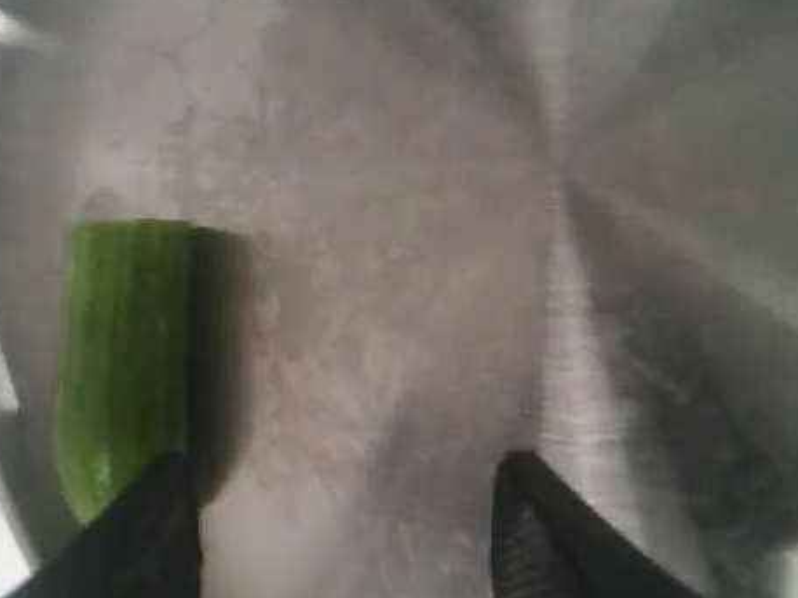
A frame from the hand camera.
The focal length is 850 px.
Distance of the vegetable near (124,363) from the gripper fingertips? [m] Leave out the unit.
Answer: 0.061
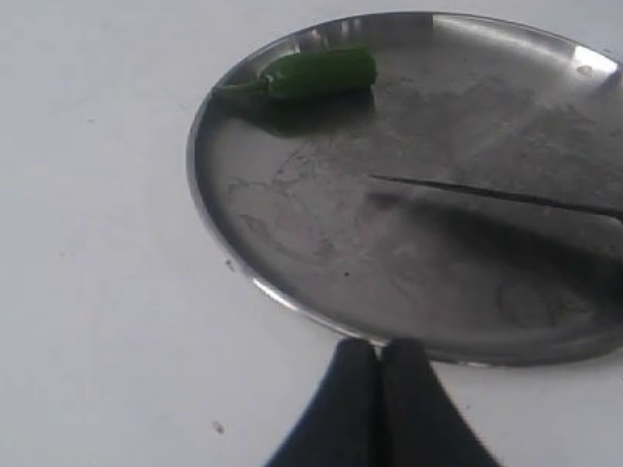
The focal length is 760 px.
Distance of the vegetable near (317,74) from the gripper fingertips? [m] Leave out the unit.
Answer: 0.296
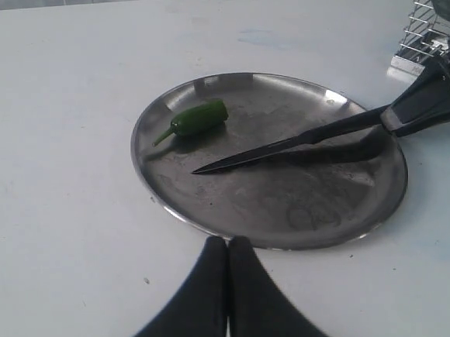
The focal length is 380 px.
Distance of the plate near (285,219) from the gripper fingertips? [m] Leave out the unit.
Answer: 0.190
